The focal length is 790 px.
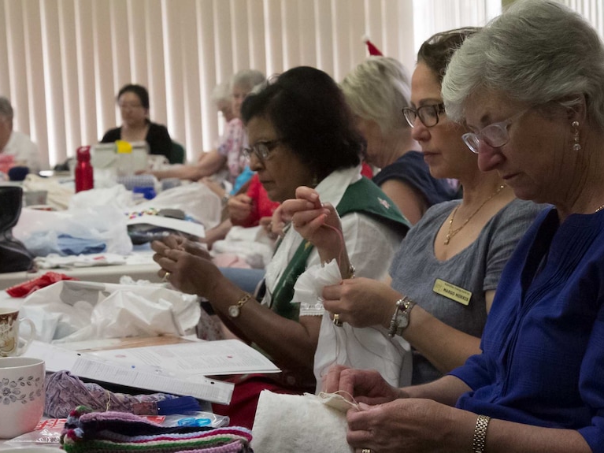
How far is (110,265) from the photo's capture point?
2.51m

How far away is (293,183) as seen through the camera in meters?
2.27

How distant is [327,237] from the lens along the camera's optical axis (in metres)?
1.82

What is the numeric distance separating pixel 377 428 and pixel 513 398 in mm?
222

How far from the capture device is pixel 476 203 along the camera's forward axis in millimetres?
1808

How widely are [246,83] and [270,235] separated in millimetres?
2378

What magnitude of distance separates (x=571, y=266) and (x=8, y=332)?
3.01 ft

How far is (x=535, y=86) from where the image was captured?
3.89 ft

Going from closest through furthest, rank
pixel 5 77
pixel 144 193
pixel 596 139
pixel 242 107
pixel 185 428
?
pixel 185 428
pixel 596 139
pixel 242 107
pixel 144 193
pixel 5 77

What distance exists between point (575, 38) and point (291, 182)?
1.17m

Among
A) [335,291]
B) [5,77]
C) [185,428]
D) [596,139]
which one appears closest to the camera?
[185,428]

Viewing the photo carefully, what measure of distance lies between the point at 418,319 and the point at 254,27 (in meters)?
6.50

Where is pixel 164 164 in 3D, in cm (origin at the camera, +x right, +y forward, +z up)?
(-104, 604, 47)

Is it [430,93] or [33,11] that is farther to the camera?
[33,11]

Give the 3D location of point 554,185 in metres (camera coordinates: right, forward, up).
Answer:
(0.40, 1.24, 0.06)

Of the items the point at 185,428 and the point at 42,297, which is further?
the point at 42,297

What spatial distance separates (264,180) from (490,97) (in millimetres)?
1129

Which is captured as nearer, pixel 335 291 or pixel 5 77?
pixel 335 291

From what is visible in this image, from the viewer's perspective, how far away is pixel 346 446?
3.99ft

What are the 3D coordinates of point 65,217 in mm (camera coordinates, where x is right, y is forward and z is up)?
(-853, 2878, 34)

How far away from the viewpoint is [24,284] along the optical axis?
6.93 ft

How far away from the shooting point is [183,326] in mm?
1800

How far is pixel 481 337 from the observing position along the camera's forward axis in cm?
158
